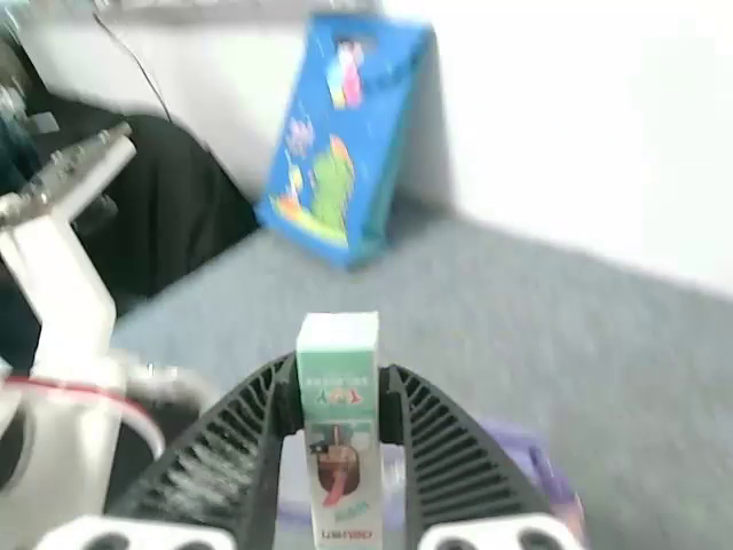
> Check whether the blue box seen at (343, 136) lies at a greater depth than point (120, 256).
No
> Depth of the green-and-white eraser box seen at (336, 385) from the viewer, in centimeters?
The depth is 12 cm.
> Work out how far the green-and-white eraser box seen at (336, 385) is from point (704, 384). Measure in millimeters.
Somewhere around 382 mm.
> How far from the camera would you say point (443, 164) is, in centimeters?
I'd estimate 62 cm.
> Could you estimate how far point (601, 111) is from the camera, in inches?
That's 18 in.
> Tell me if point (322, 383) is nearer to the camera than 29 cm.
Yes
